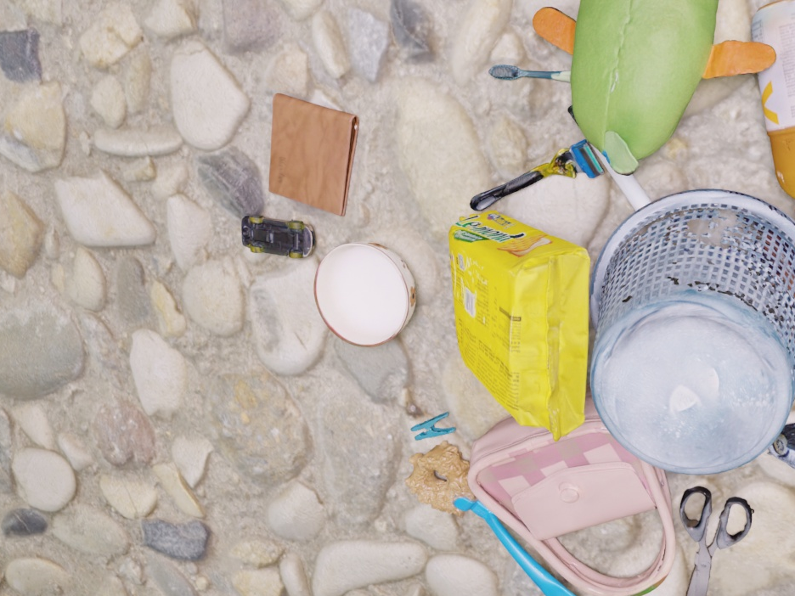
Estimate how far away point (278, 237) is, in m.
0.867
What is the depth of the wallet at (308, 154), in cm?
85.4
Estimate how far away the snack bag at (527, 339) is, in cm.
72.0
